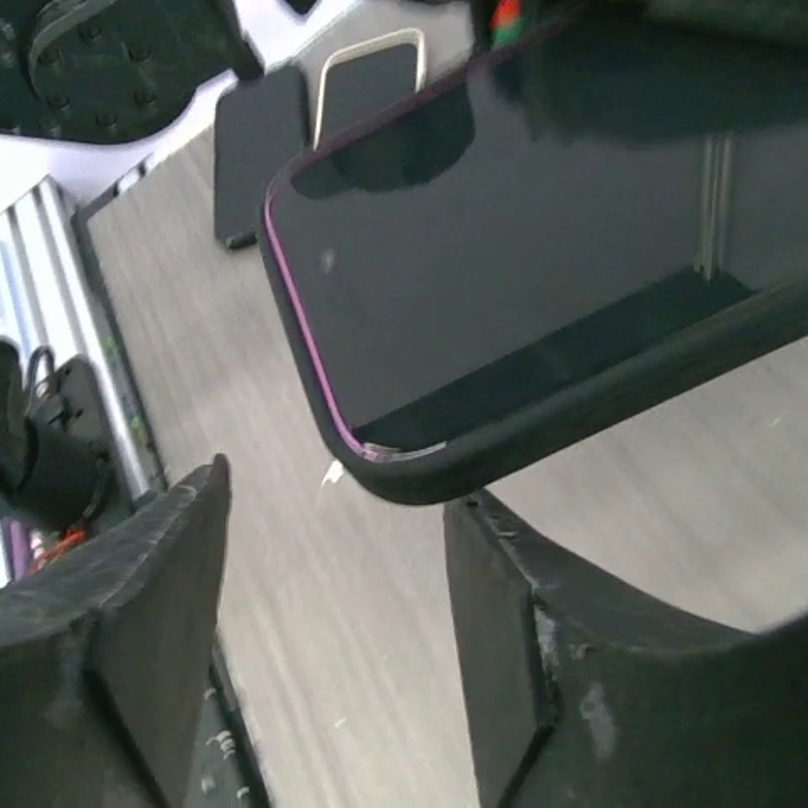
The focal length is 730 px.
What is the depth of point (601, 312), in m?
0.09
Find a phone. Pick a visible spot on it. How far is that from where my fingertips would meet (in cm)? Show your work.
Where the fingertips would meet: pixel (332, 489), depth: about 14.9 cm
Phone: pixel (376, 71), depth: about 49.4 cm
Ahead = object depth - fingertip depth = 49.4 - 14.9 = 34.5 cm
Right of the fingertips: about 2.3 cm
Down from the fingertips: about -24.5 cm
Distance = sqrt(ahead^2 + right^2 + down^2) = sqrt(34.5^2 + 2.3^2 + (-24.5)^2) = 42.4 cm
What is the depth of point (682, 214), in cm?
9.6
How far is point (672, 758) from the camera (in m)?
0.05
